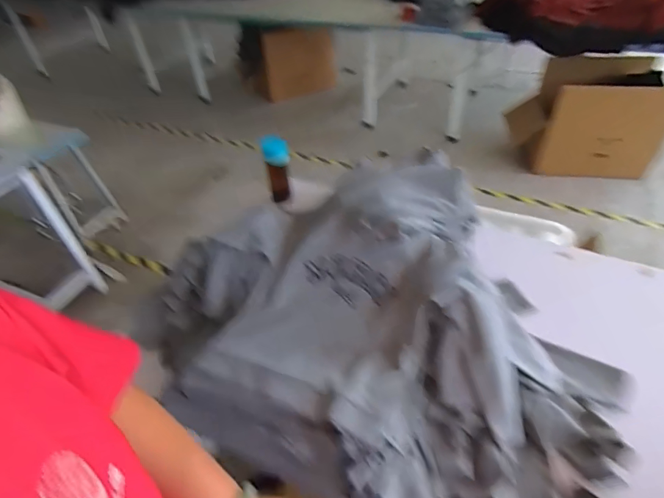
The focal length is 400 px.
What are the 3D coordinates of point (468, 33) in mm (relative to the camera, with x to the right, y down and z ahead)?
(842, -1328, 2486)

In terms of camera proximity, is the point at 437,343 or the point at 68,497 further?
the point at 437,343

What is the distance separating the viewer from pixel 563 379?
2.611 feet

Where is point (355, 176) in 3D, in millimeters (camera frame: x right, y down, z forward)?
(59, -183, 1009)

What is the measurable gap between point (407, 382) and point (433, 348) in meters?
0.077

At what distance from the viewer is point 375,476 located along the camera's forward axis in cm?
62.3

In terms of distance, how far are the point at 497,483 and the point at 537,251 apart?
67.6 cm

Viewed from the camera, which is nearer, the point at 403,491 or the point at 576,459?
the point at 403,491

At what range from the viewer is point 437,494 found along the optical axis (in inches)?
25.48

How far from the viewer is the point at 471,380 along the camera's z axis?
2.311ft

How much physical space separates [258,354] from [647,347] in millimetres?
1008

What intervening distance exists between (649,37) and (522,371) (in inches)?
88.66

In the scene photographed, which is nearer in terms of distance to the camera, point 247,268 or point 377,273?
point 377,273

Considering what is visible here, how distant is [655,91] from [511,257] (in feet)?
5.952

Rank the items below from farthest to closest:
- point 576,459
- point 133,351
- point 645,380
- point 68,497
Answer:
point 645,380, point 576,459, point 133,351, point 68,497

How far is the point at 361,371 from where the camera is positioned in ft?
2.267

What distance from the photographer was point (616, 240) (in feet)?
6.512

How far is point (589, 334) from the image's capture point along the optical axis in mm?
1116

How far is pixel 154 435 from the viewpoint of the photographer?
43.4 cm

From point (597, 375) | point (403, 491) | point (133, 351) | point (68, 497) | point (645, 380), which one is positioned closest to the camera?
point (68, 497)

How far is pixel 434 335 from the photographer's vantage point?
72.0 centimetres

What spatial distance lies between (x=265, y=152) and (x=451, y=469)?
951mm

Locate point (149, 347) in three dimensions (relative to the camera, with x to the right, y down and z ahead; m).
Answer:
(-0.422, 0.227, 0.929)
